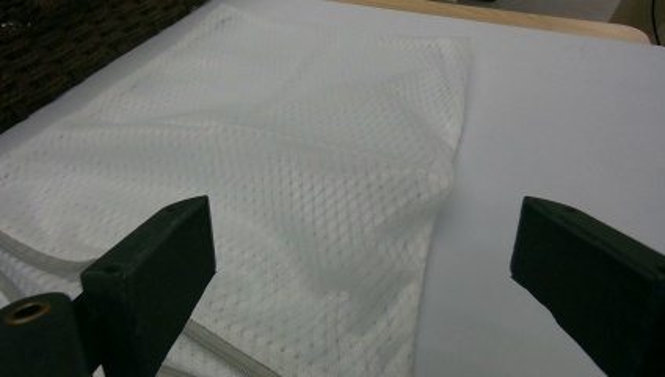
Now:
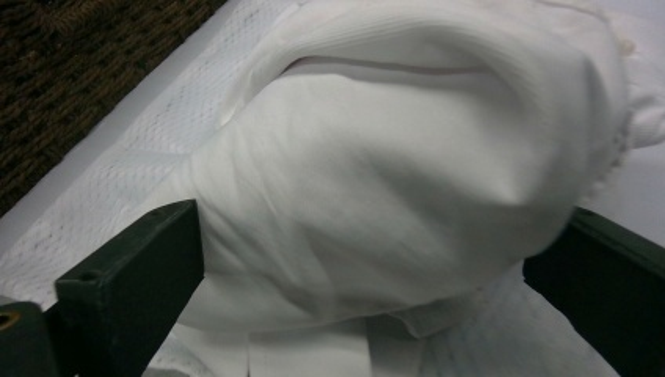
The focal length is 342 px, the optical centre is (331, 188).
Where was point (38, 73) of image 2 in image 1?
[16, 39]
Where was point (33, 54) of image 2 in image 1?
[15, 23]
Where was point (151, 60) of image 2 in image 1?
[124, 44]
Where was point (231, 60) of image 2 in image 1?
[196, 56]
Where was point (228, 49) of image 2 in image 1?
[195, 46]
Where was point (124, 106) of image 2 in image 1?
[93, 80]
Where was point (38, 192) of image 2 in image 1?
out of view
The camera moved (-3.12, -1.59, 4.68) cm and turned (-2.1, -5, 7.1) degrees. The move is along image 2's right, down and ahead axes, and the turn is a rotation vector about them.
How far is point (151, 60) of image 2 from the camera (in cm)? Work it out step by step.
Match in image 1: (124, 44)
Lens distortion: small
Corrected for the turn = (124, 44) rotated by (2.1, 5, -7.1) degrees = (144, 61)
Parallax in x = 144 - 151 = -7 px, too small to triangulate
Depth ≈ 28.6 cm
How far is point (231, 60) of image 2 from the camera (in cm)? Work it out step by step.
Match in image 1: (196, 56)
Lens distortion: small
Corrected for the turn = (196, 56) rotated by (2.1, 5, -7.1) degrees = (212, 62)
Parallax in x = 212 - 231 = -19 px
Pixels from centre = 212 - 331 = -119 px
Depth = (focal length * move right - pixels from centre * move ahead) / parallax = (342 * (-3.12) - (-119) * 4.68) / (-19) = (-1067.04 - (-556.92)) / (-19) = -510.12 / (-19) = 26.8 cm
